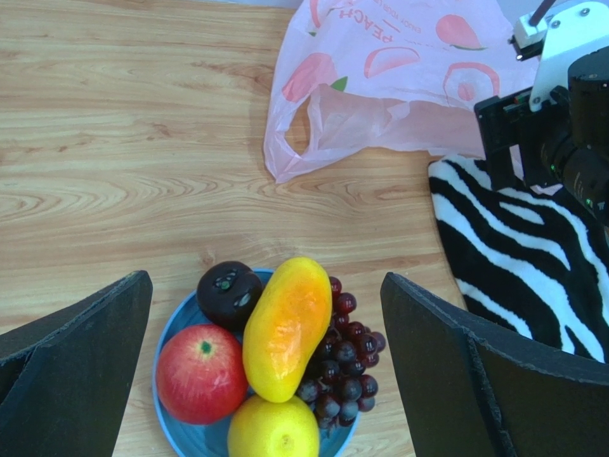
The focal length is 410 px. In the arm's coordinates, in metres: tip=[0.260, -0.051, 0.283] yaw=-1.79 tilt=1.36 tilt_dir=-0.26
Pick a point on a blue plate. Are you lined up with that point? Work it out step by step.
Blue plate: pixel (195, 440)
Going straight down, the gripper lands at: (209, 369)
Gap right in the picture ≈ -0.001 m
Gap up in the picture ≈ -0.049 m
Picture right, in the arm's axes = (cos(yaw), sin(yaw)) = (cos(-1.79), sin(-1.79)) = (-0.217, -0.976)
Picture up, in the arm's axes = (-sin(yaw), cos(yaw)) = (0.976, -0.217)
Move = gap right · picture right + gap up · picture up = -0.001 · (-0.217, -0.976) + (-0.049) · (0.976, -0.217) = (-0.048, 0.012) m
Target = tip + move = (0.260, -0.051) + (-0.048, 0.012) = (0.212, -0.039) m
Distance to move = √((-0.048)² + 0.012²) = 0.049 m
Lined up (within 0.02 m)? 0.049 ≥ 0.02, so no
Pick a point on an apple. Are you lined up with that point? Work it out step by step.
Apple: pixel (201, 379)
Going straight down, the gripper lands at: (209, 369)
Gap right in the picture ≈ -0.006 m
Gap up in the picture ≈ -0.007 m
Picture right, in the arm's axes = (cos(yaw), sin(yaw)) = (cos(-1.79), sin(-1.79)) = (-0.217, -0.976)
Picture up, in the arm's axes = (-sin(yaw), cos(yaw)) = (0.976, -0.217)
Move = gap right · picture right + gap up · picture up = -0.006 · (-0.217, -0.976) + (-0.007) · (0.976, -0.217) = (-0.006, 0.007) m
Target = tip + move = (0.260, -0.051) + (-0.006, 0.007) = (0.254, -0.044) m
Distance to move = √((-0.006)² + 0.007²) = 0.009 m
Lined up (within 0.02 m)? 0.009 < 0.02, so yes
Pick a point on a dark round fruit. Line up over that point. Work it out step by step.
Dark round fruit: pixel (367, 381)
Going straight down, the gripper lands at: (209, 369)
Gap right in the picture ≈ 0.141 m
Gap up in the picture ≈ -0.001 m
Picture right, in the arm's axes = (cos(yaw), sin(yaw)) = (cos(-1.79), sin(-1.79)) = (-0.217, -0.976)
Picture up, in the arm's axes = (-sin(yaw), cos(yaw)) = (0.976, -0.217)
Move = gap right · picture right + gap up · picture up = 0.141 · (-0.217, -0.976) + (-0.001) · (0.976, -0.217) = (-0.032, -0.137) m
Target = tip + move = (0.260, -0.051) + (-0.032, -0.137) = (0.228, -0.188) m
Distance to move = √((-0.032)² + (-0.137)²) = 0.141 m
Lined up to begin with (within 0.02 m)? 0.141 ≥ 0.02, so no
